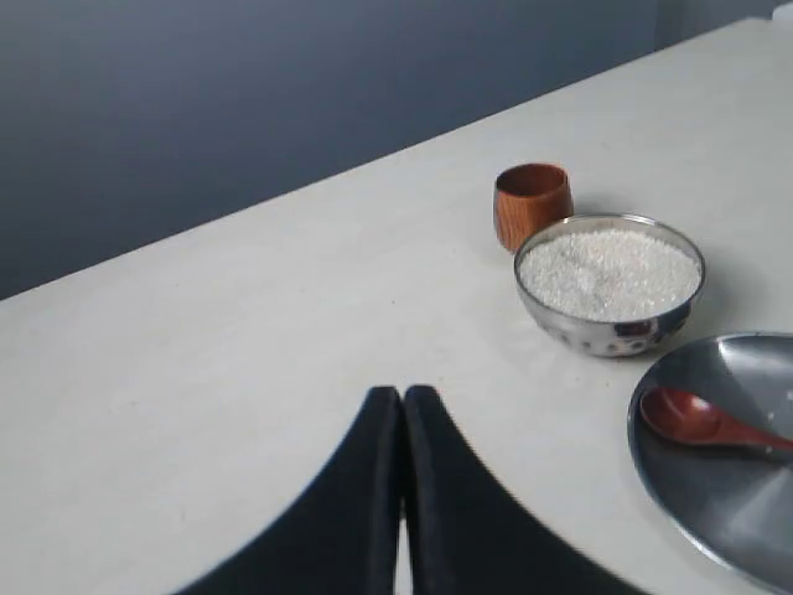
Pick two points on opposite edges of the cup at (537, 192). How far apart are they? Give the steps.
Actual span ≈ 7.9 cm
Edges: (494, 221), (566, 174)
Apparent span = sqrt((566 - 494)^2 + (221 - 174)^2) = 86 px
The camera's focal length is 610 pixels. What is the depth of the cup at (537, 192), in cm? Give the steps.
Depth = focal length * actual span / apparent span = 610 * 7.9 / 86 = 56.0 cm
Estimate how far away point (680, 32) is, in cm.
139.8
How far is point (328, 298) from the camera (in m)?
0.62
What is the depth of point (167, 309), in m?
0.65
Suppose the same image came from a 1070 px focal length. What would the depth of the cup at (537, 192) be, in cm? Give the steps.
Depth = focal length * actual span / apparent span = 1070 * 7.9 / 86 = 98.3 cm
